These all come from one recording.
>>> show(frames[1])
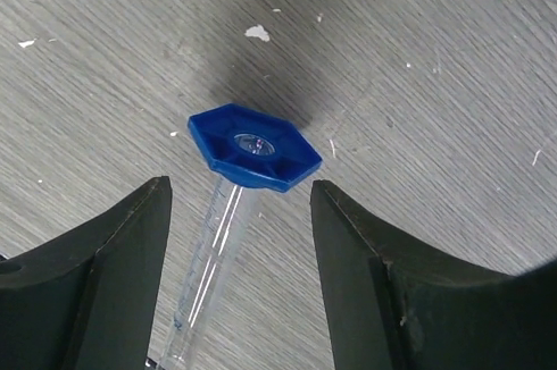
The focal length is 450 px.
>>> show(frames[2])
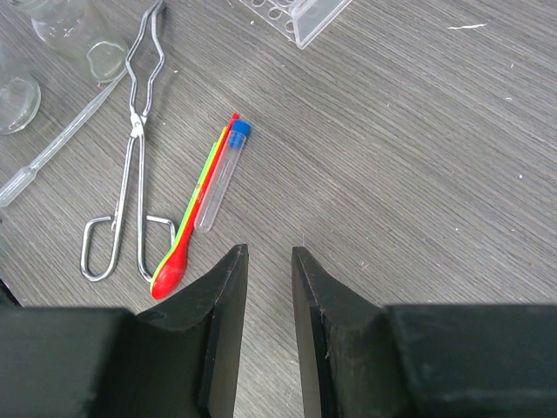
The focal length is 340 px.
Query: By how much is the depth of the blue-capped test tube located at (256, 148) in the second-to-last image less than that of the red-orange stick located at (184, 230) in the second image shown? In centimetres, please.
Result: 5.6 cm
